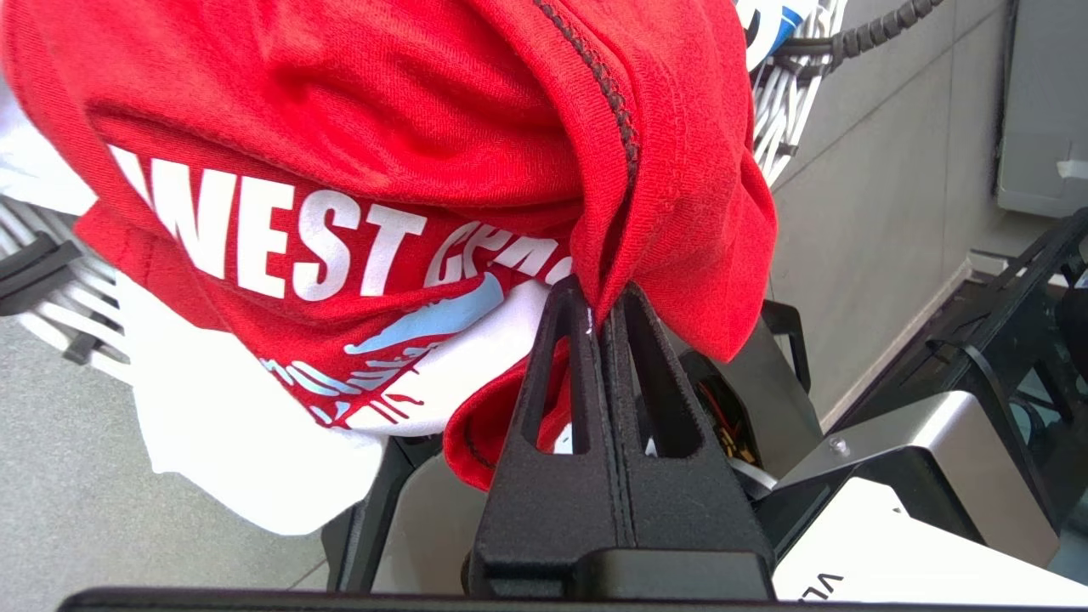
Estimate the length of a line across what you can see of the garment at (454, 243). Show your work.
Actual span ≈ 19.4 cm
Edges: (89, 243), (773, 243)
Span in the image = 773 − 89 = 684 px
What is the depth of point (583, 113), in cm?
9.5
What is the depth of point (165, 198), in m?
0.115
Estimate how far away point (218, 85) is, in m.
0.104
